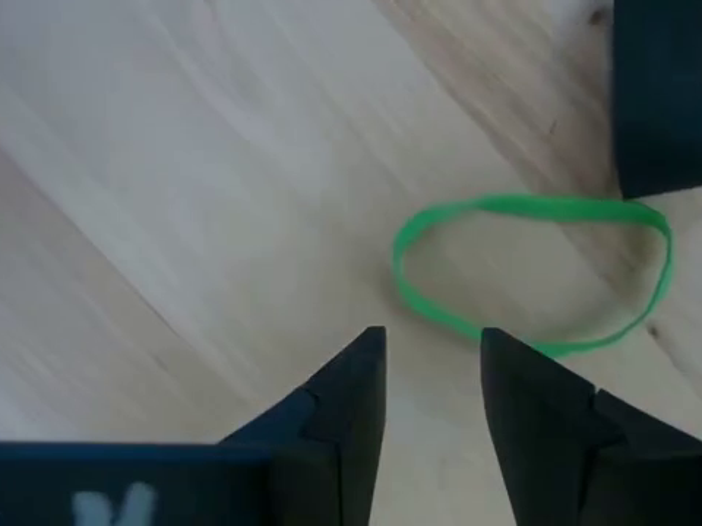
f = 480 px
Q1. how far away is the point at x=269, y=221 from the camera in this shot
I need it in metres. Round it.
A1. Approx. 0.12 m.

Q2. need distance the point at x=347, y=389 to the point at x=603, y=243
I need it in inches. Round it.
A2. Approx. 3 in.

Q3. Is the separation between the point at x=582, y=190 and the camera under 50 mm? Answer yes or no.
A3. No.

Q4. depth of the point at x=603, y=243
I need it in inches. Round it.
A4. Approx. 4 in.

